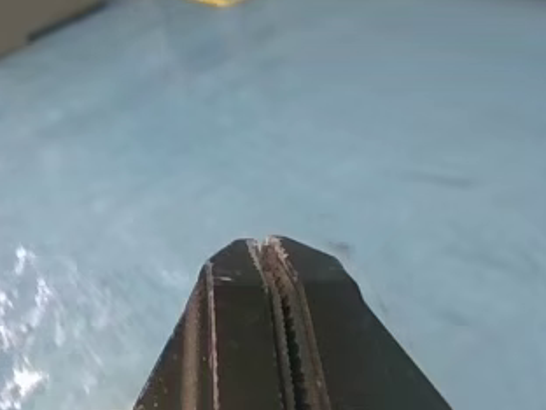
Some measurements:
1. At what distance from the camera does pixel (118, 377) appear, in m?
0.265 meters from the camera.
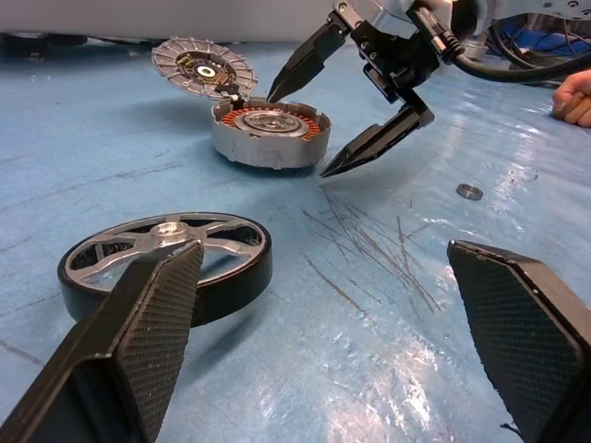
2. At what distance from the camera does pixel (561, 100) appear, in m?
0.544 meters from the camera.
